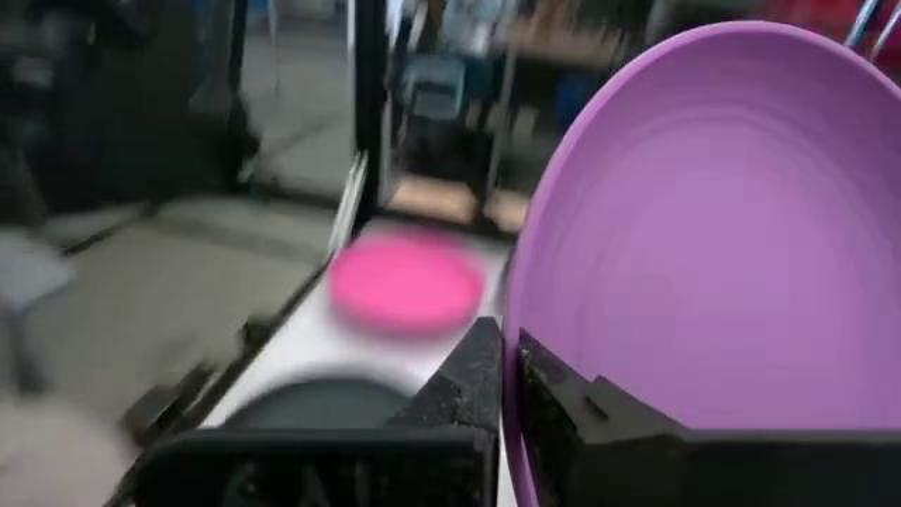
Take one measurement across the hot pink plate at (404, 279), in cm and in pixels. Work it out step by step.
Real span ≈ 18.4 cm
Opposite edges: (331, 291), (482, 277)
Span in the image = √((482 - 331)² + (291 - 277)²) = 152 px
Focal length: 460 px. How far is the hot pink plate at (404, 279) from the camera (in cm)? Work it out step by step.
Distance from the camera = focal length · real span / span in the image = 460 · 18.4 / 152 = 55.7 cm
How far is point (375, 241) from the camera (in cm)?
61.6
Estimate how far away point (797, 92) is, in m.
0.142
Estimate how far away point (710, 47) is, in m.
0.127
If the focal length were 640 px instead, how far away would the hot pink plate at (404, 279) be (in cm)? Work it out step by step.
Distance from the camera = focal length · real span / span in the image = 640 · 18.4 / 152 = 77.5 cm
